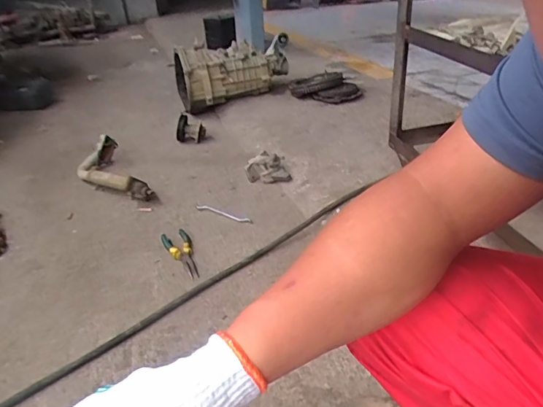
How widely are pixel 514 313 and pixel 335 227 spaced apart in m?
0.177

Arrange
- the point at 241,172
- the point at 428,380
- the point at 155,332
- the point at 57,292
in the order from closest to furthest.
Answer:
the point at 428,380 → the point at 155,332 → the point at 57,292 → the point at 241,172

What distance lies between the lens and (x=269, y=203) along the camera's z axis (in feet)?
4.314

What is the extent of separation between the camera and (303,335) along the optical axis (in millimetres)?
321

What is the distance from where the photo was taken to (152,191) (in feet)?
4.475

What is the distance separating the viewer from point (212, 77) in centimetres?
188.5

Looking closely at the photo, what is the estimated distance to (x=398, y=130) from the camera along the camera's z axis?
1.240m

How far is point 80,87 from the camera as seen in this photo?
8.593 ft

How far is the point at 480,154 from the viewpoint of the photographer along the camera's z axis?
328 millimetres

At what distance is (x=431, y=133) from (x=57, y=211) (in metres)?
1.165

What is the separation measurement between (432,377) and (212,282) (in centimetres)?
67.3

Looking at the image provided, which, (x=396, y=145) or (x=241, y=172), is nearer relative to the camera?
(x=396, y=145)

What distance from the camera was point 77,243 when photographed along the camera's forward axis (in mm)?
1208

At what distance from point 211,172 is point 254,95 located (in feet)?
2.154

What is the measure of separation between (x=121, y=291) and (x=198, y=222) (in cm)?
29.0

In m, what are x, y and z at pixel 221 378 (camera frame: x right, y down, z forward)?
(-0.033, 0.115, 0.288)

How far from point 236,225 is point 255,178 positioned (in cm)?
26.0

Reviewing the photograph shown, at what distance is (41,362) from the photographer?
85.2 centimetres

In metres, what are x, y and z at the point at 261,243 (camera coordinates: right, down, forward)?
(-0.025, 0.104, 1.131)

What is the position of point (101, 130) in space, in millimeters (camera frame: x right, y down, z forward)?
(-721, -312, 1867)

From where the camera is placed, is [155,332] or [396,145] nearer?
[155,332]

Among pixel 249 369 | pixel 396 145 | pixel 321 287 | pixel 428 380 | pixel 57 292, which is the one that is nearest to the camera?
pixel 249 369

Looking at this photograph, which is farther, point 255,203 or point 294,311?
point 255,203
